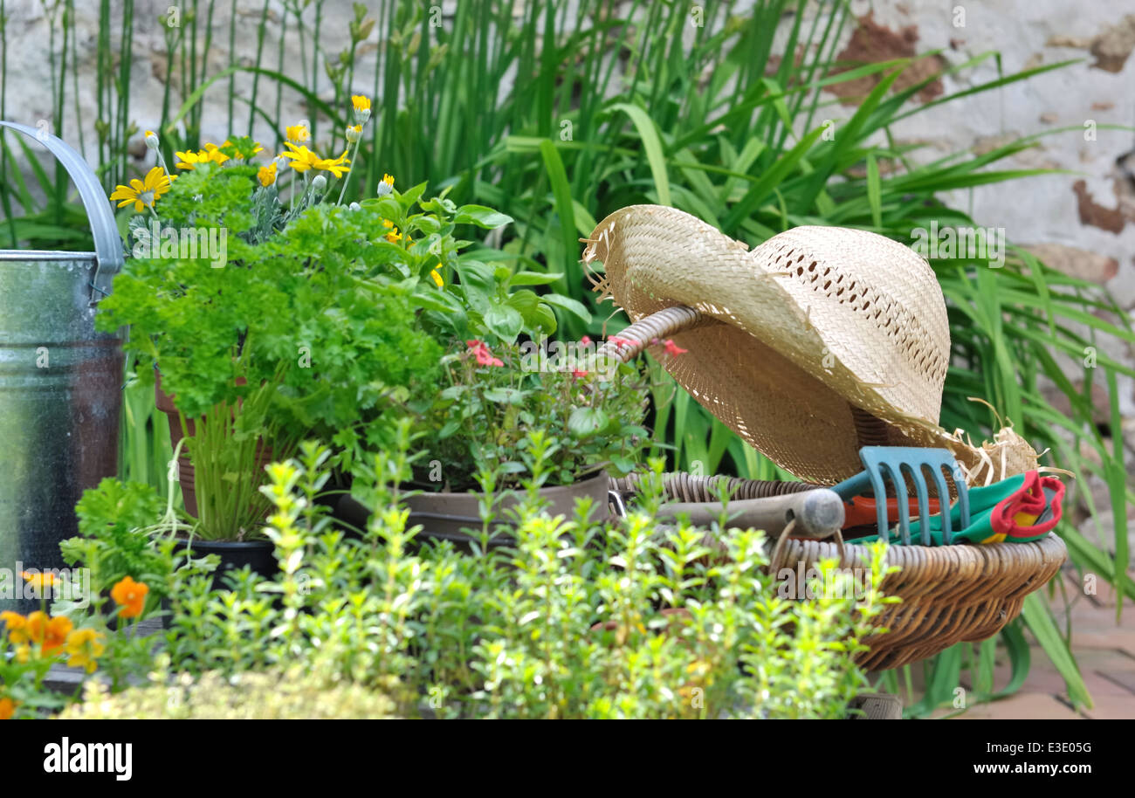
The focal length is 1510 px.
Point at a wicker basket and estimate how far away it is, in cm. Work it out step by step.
Location: (920, 575)
Edges: (601, 351), (1002, 627)
Size in pixels = √((1002 - 601)² + (627 - 351)²) = 487 px
Actual size ≈ 35.2 cm
Distance = focal length × actual size / size in pixels = 1510 × 35.2 / 487 = 109.1 cm
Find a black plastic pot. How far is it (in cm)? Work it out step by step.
Location: (466, 511)
Edges: (337, 518), (605, 498)
Size in pixels = √((605 - 337)² + (518 - 498)²) = 269 px
Actual size ≈ 18.0 cm
Distance = focal length × actual size / size in pixels = 1510 × 18.0 / 269 = 101.0 cm
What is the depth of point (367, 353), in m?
0.962
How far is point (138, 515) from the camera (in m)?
1.019
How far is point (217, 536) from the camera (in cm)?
107.1
